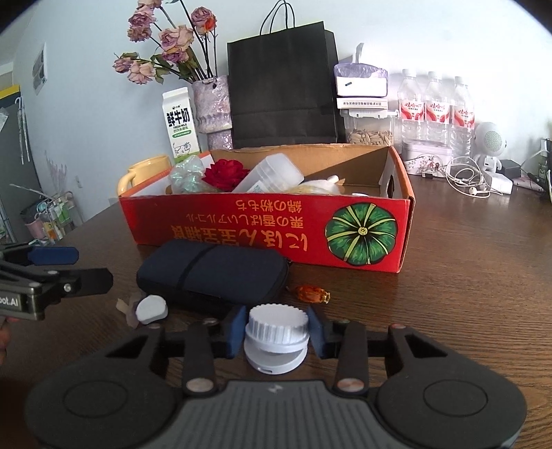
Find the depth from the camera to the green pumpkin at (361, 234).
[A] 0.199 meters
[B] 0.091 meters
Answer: [A]
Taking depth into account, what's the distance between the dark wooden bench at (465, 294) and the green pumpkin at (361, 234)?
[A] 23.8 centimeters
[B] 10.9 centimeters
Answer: [B]
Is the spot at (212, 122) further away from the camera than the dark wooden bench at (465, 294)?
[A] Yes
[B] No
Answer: [A]
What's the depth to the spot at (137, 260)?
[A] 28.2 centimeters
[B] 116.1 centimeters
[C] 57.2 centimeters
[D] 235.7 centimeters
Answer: [A]
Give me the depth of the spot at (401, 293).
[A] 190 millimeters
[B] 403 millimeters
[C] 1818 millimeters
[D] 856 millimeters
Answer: [A]
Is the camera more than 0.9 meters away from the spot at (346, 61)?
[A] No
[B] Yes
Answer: [A]
